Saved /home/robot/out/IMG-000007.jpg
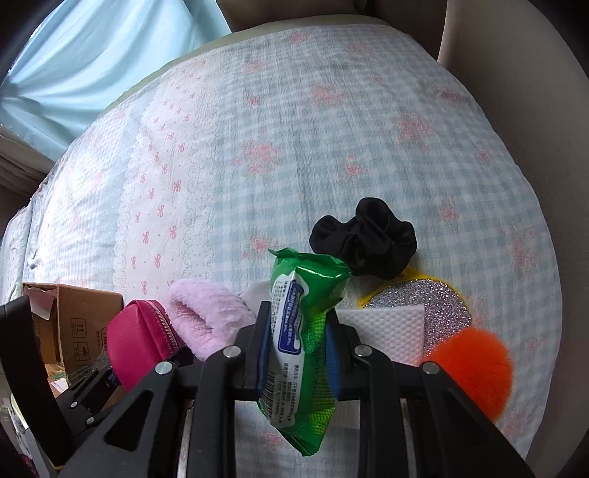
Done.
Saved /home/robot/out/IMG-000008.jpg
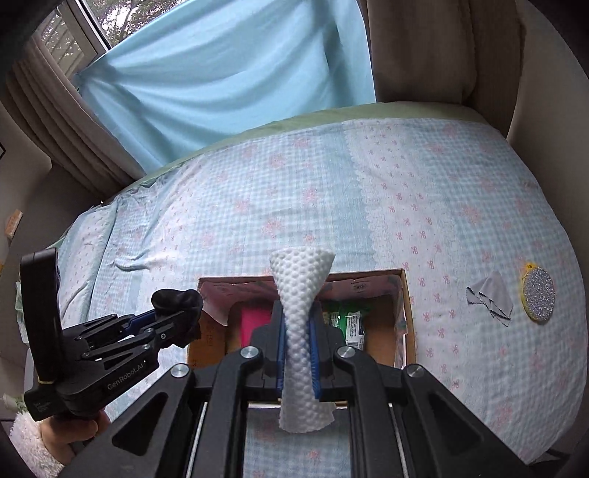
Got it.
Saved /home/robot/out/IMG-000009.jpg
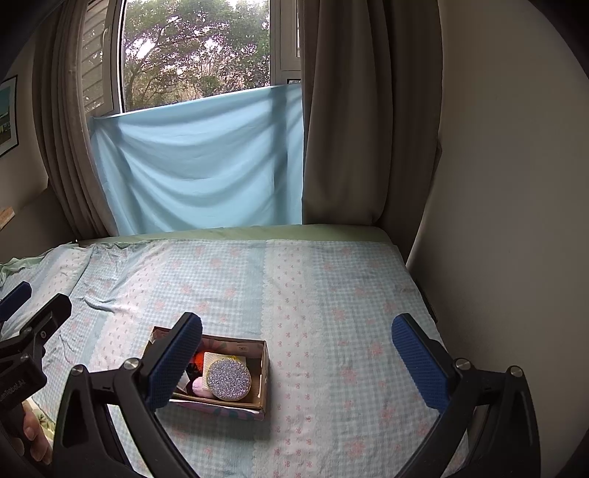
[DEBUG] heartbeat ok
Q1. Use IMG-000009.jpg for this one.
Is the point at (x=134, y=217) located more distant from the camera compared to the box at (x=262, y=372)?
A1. yes

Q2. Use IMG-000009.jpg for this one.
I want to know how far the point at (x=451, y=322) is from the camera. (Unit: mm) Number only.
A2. 698

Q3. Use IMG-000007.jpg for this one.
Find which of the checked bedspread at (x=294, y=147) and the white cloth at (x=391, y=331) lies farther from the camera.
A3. checked bedspread

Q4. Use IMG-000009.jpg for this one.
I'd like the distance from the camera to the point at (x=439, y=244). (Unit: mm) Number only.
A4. 807

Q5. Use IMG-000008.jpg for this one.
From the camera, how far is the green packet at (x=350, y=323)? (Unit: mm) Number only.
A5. 314

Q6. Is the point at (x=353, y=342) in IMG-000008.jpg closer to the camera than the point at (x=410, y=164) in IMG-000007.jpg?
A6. no

